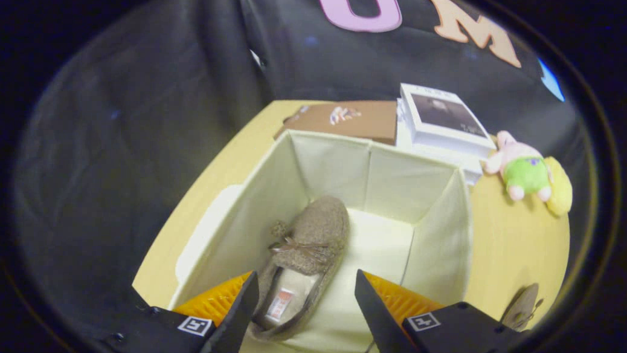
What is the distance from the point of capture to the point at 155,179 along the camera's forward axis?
0.437 meters

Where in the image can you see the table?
[510,247]

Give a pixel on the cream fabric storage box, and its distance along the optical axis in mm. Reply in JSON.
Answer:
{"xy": [437, 217], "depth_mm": 189}

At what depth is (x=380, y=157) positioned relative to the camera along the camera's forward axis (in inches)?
7.94

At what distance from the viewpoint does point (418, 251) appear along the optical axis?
207mm

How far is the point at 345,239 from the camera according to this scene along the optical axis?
229 millimetres

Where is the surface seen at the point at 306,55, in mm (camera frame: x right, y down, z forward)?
(-24, -576, 668)

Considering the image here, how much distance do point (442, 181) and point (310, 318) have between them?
25.1 cm

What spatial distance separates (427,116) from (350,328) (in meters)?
0.428

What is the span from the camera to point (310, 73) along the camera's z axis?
2.421 ft

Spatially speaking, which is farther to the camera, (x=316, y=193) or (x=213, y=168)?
(x=213, y=168)

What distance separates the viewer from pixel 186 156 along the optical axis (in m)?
0.533

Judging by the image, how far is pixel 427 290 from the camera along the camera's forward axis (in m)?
0.134

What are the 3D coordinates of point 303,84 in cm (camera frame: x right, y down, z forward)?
(-4.1, -46.9, 79.4)

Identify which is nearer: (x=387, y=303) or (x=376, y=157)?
(x=387, y=303)

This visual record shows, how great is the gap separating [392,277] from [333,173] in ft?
0.593

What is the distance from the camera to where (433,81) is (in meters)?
0.546

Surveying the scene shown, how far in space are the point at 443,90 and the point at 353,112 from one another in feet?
1.444

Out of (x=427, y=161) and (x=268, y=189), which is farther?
(x=268, y=189)
